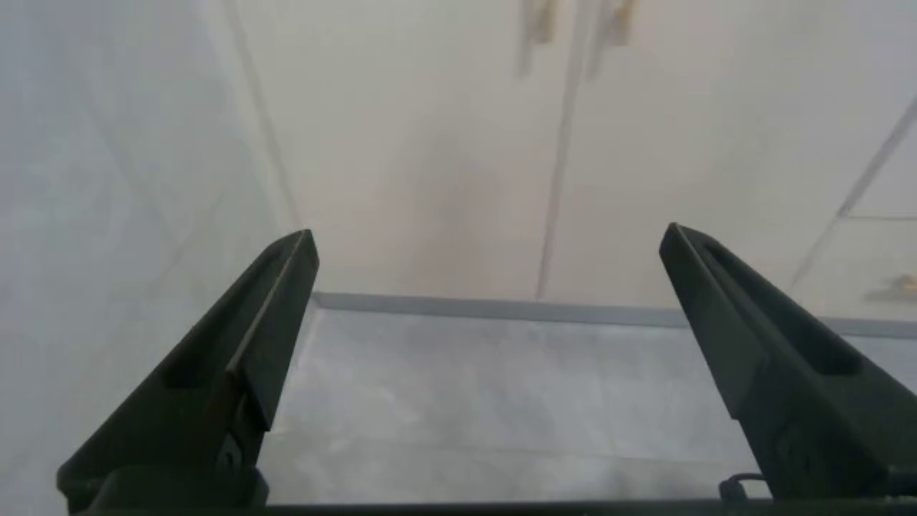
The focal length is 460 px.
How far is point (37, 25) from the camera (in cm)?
33.6
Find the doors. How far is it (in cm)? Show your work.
Pixel: (430, 131)
Endpoints: (281, 149), (556, 149)
Span in the image = 556 - 281 = 275 px
Actual span: about 36.1 cm
Distance = focal length * actual span / span in the image = 460 * 36.1 / 275 = 60.4 cm
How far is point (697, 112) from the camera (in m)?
0.539
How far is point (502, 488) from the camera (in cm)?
66.8
